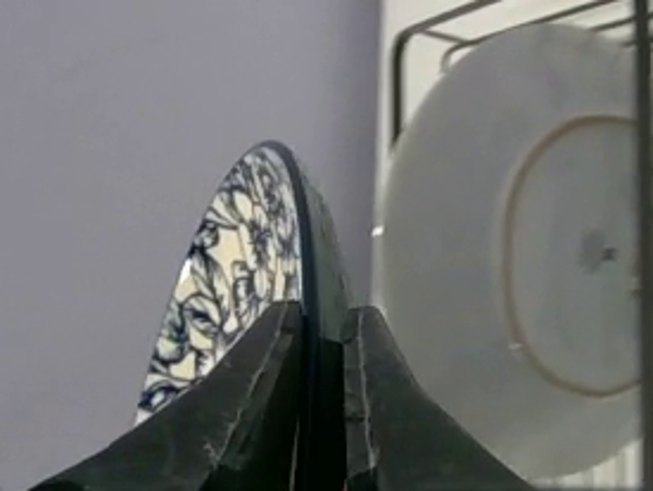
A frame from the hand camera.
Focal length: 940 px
The camera's distance to the point at (5, 397) comes out to 85.2 cm.
The scene depth at the point at (563, 345) is 40.2 cm.
In the real scene, the point at (5, 397) and the point at (616, 480) are separated by 54.7 cm, point to point.
Comparing the point at (146, 473) and the point at (616, 480), the more distant object is the point at (616, 480).
Of the point at (402, 430) and the point at (587, 105), nearest the camera position is the point at (402, 430).
The point at (184, 162) appears at a camera distance of 90.3 cm.
The straight-line distance between the point at (402, 430) and the point at (146, 473) is 2.5 cm.
distance from the point at (587, 105) to the point at (184, 162) is roughly 55.7 cm
